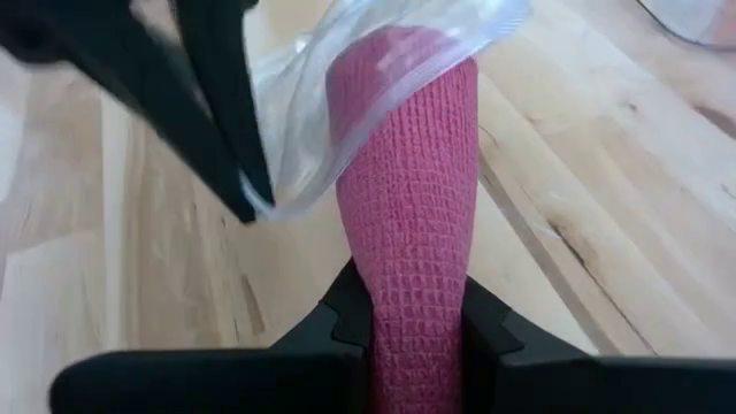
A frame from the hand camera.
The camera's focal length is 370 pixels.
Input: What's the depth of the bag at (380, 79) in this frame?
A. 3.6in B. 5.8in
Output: A.
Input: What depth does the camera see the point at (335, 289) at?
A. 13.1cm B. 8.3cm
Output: B.
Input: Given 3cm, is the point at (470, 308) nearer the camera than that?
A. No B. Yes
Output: A.
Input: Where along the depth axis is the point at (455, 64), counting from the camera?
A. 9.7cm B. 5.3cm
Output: A.
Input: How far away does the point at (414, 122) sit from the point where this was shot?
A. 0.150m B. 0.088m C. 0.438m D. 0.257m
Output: B.
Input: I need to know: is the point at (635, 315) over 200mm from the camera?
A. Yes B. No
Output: B.
